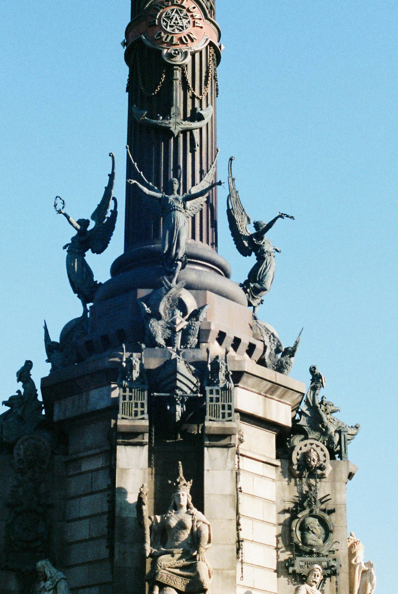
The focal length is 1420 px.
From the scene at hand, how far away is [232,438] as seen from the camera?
28.1 m

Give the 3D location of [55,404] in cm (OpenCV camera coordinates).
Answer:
(-310, 232, 3068)

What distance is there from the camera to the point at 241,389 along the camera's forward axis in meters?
29.7

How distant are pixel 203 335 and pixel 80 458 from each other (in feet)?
12.1

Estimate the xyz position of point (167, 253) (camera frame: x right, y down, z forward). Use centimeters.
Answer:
(-68, -94, 3066)

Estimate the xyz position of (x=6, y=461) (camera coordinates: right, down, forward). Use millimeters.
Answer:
(-4168, 3559, 30649)

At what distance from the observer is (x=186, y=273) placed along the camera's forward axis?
31.1 m

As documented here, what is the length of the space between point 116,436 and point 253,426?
3293 mm

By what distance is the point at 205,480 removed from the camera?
2794cm

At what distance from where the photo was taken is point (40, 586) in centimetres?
2769

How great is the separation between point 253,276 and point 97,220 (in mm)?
3889

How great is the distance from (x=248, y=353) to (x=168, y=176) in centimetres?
455

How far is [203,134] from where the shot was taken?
109 feet

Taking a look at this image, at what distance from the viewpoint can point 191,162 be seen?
3273 cm

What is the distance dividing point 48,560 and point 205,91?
38.2 ft

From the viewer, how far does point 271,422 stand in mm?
30483

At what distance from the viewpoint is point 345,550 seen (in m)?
30.2

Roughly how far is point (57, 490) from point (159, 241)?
6.05m
